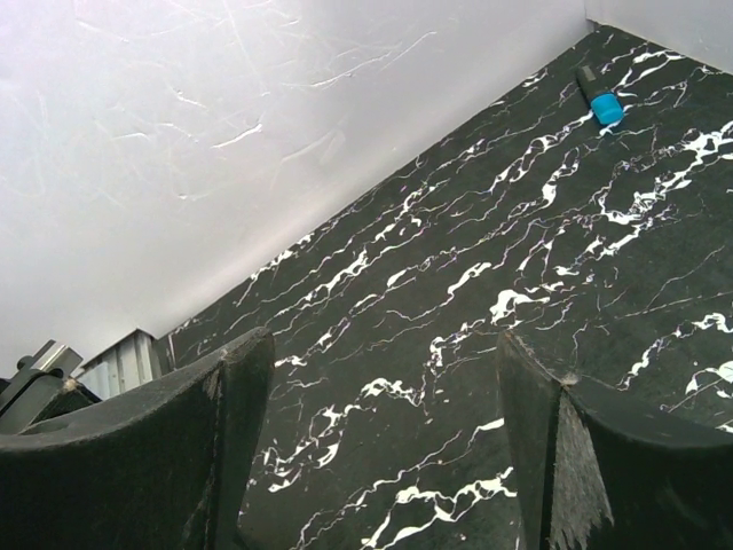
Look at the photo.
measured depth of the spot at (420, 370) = 46.8cm
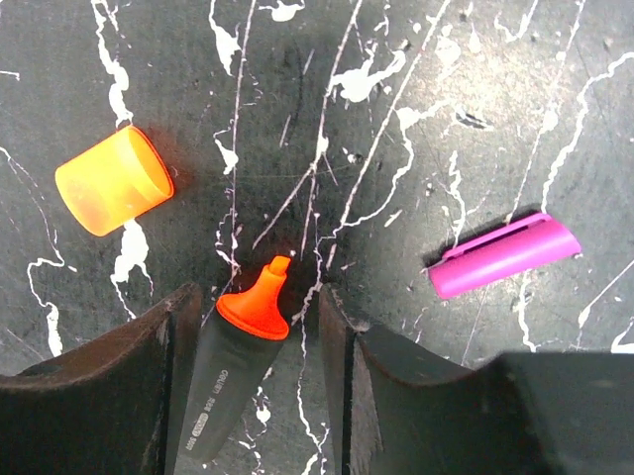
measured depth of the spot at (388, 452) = 6.3cm
